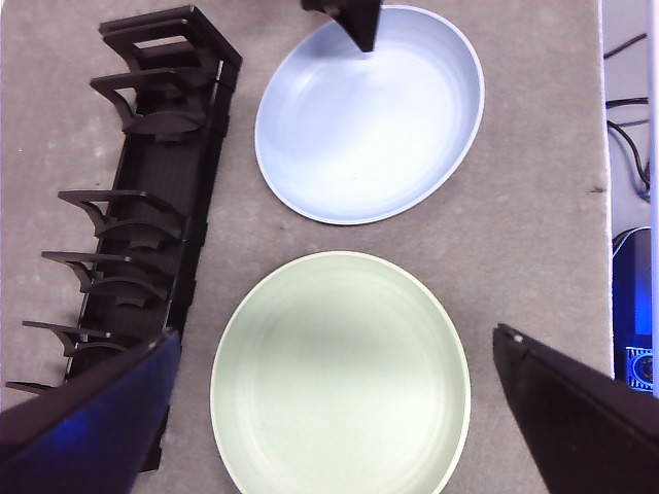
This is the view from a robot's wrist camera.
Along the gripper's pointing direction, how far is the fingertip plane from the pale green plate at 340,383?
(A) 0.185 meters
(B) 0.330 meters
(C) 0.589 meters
A
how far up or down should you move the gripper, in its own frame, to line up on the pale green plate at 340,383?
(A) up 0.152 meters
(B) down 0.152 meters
B
